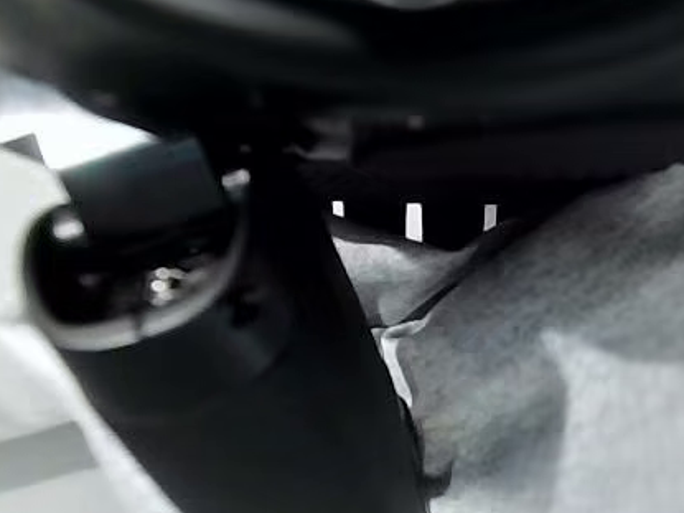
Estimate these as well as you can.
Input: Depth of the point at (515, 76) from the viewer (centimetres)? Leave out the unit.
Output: 6.6
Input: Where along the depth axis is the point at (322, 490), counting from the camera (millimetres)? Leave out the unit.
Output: 76
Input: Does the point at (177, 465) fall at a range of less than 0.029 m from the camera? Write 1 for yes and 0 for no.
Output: 0
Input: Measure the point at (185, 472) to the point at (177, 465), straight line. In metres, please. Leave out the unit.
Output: 0.002
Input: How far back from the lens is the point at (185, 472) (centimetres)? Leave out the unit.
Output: 7.2
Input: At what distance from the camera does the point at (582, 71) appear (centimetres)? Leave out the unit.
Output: 6.7
